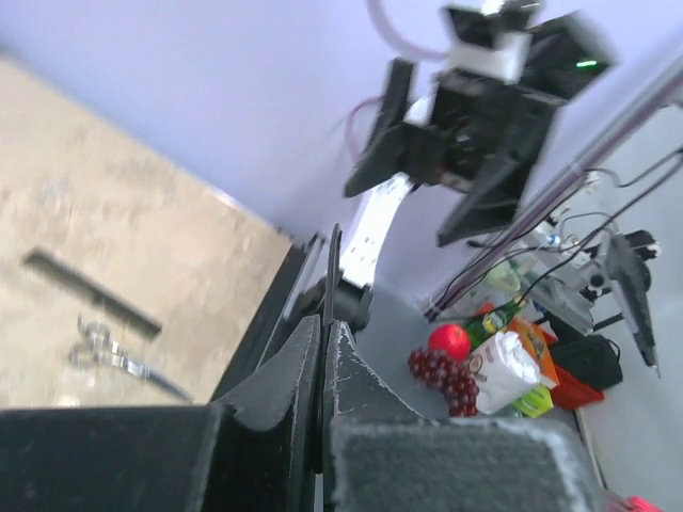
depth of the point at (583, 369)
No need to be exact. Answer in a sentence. From where the picture was taken, the point at (583, 369) is about 244 centimetres away.
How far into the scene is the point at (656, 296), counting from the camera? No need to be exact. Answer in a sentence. The depth of the point at (656, 296) is 234 centimetres.
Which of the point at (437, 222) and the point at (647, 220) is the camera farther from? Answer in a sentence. Ranking the point at (437, 222) and the point at (647, 220) by depth, the farther comes out as the point at (647, 220).
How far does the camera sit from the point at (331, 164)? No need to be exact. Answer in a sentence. From the viewpoint of this photo, the point at (331, 164) is 80 centimetres away.
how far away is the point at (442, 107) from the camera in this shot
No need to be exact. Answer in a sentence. The point at (442, 107) has a depth from the camera of 35 centimetres.
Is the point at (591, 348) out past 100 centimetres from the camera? yep
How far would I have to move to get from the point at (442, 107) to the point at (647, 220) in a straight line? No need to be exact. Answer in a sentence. Measured point to point, the point at (442, 107) and the point at (647, 220) are 227 centimetres apart.
